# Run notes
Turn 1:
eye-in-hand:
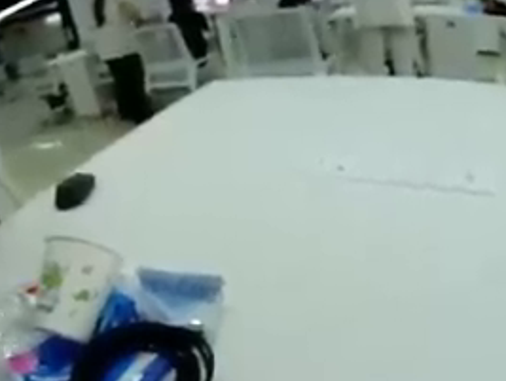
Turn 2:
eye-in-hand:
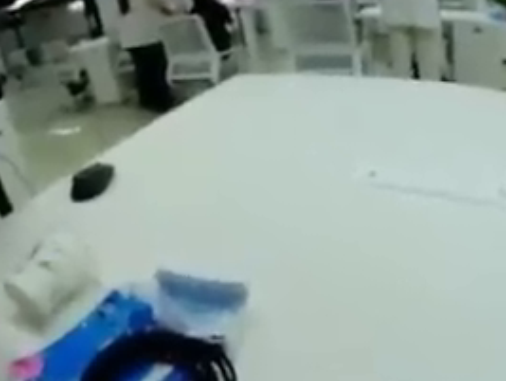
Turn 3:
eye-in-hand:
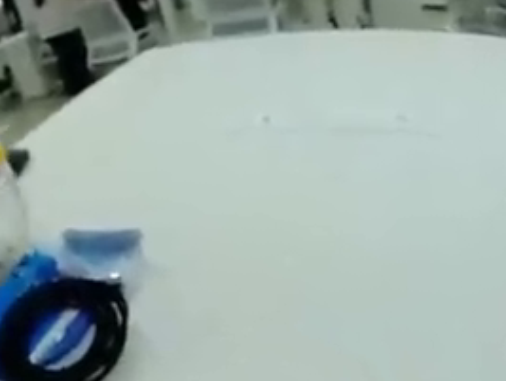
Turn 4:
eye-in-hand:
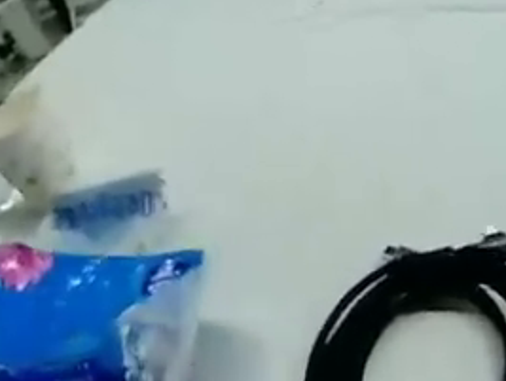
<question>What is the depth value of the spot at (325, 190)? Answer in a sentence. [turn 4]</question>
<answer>Seen from the camera, the spot at (325, 190) lies at a depth of 23.2 centimeters.</answer>
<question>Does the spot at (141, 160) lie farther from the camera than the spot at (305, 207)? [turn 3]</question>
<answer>Yes</answer>
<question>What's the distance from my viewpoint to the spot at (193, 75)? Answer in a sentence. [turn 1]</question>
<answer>Relative to the camera, the spot at (193, 75) sits at a depth of 295.9 centimeters.</answer>
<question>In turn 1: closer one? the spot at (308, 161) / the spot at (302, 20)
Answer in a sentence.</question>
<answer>Of the two, the spot at (308, 161) and the spot at (302, 20), the one nearest the camera is the spot at (308, 161).</answer>
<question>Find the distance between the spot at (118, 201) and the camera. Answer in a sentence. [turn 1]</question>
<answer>Along the camera's viewing axis, the spot at (118, 201) is 59.2 centimeters out.</answer>
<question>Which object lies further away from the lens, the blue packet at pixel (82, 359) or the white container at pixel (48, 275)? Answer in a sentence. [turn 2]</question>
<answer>In terms of distance to the camera, between the blue packet at pixel (82, 359) and the white container at pixel (48, 275) the larger belongs to the white container.</answer>
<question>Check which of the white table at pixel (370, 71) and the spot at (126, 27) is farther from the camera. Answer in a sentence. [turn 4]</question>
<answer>Seen from the camera, of the white table at pixel (370, 71) and the spot at (126, 27) the further one is the spot at (126, 27).</answer>
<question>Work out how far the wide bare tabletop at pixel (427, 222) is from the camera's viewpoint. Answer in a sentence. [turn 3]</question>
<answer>The camera is separated from the wide bare tabletop at pixel (427, 222) by 36.3 centimeters.</answer>
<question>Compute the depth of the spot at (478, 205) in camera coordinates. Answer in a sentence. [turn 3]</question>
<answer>The distance from the camera to the spot at (478, 205) comes out to 37.3 centimeters.</answer>
